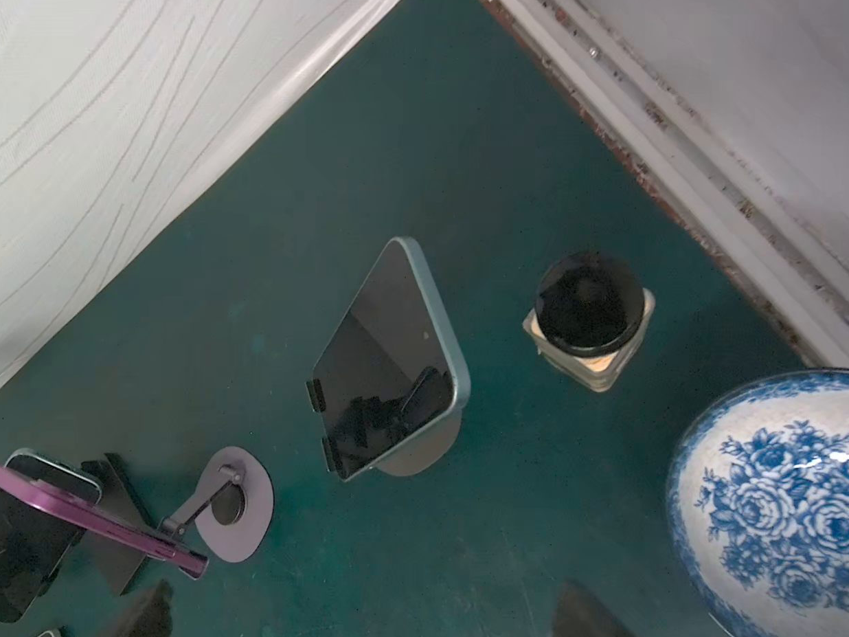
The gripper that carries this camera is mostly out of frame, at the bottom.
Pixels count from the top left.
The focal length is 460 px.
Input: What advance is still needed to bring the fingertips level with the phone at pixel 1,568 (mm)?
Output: 198mm from the fingertips.
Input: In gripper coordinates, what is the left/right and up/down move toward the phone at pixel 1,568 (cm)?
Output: It's 28.9cm left and 23.1cm down.
